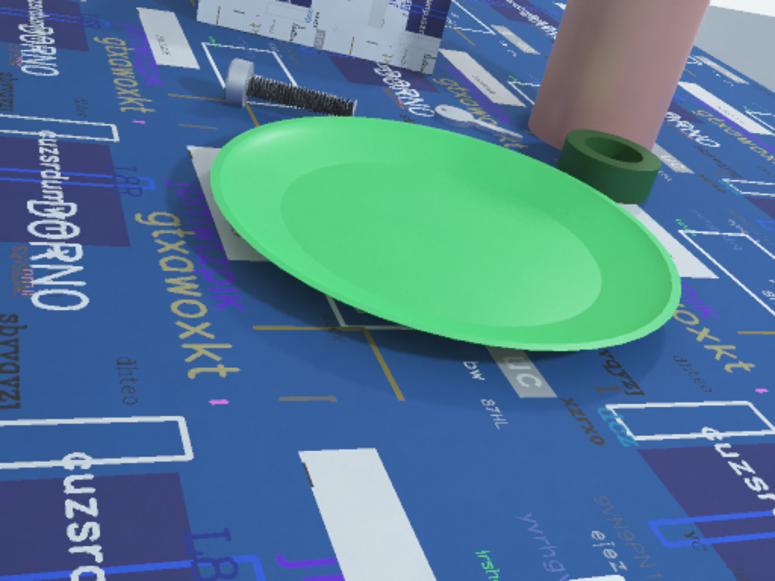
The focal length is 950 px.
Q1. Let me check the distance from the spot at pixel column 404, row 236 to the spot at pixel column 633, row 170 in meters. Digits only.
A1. 0.153

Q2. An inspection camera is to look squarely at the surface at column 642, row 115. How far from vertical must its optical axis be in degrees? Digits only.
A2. 90

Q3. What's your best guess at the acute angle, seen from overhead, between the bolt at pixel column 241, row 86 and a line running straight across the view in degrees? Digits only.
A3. 4

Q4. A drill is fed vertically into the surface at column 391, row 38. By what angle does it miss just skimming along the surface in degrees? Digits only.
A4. 0

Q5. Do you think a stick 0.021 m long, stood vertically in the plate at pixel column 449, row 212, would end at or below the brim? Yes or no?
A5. No

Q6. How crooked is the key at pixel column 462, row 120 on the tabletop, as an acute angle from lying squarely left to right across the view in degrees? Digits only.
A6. 20

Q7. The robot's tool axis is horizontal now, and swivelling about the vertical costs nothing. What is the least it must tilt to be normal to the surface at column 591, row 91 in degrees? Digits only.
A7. 0

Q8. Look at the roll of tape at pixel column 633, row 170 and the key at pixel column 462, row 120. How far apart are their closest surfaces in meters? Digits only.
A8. 0.027

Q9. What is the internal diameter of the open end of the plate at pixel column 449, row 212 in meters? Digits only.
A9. 0.190

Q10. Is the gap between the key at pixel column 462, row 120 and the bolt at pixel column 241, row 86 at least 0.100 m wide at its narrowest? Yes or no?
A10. No

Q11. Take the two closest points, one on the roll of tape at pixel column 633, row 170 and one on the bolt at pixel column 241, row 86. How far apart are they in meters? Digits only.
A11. 0.112

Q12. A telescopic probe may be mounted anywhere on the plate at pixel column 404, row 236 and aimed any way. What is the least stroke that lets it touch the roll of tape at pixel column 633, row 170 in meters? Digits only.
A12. 0.023

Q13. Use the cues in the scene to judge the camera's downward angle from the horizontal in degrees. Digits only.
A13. 29

